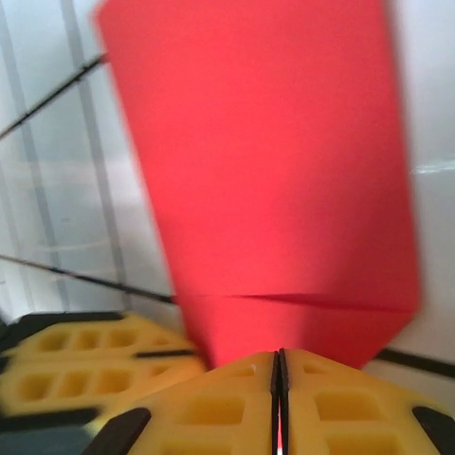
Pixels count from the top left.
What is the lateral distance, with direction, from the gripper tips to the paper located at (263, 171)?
Left 0.005 meters.

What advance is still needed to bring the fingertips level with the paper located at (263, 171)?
About 0.029 meters.

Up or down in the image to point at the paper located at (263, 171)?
Up.

